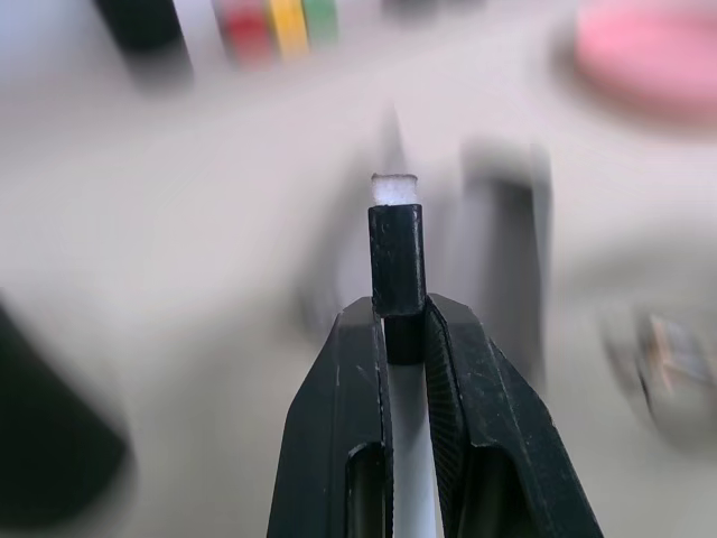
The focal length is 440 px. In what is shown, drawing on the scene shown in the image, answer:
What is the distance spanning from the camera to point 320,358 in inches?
2.90

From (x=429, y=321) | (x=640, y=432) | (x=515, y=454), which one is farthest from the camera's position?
(x=640, y=432)

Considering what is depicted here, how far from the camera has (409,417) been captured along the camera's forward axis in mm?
94

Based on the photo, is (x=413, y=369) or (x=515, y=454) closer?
(x=515, y=454)

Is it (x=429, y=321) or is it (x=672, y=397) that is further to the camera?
(x=672, y=397)

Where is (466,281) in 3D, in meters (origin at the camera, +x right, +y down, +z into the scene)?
(0.062, 0.006, 0.255)

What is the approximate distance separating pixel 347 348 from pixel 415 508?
4.2cm

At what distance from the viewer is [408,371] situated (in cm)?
9.5

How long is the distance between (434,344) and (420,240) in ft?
0.082

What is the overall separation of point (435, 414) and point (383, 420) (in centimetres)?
1.9

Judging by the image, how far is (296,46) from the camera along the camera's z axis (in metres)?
0.509

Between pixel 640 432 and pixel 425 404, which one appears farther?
pixel 640 432

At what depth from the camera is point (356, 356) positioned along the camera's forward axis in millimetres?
72

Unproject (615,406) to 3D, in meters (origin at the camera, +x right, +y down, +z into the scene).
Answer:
(0.125, 0.066, 0.212)

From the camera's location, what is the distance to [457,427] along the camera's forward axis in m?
0.062

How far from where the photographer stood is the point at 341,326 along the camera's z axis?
85 millimetres

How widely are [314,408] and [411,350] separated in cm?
3.6

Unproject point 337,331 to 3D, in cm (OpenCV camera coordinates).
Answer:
(-0.4, 1.1, 8.2)

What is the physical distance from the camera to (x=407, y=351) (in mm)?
95

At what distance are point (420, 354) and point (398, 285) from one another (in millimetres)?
16

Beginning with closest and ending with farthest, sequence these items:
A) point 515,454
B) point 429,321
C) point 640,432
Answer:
point 515,454 < point 429,321 < point 640,432

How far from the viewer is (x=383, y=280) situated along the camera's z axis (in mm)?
96
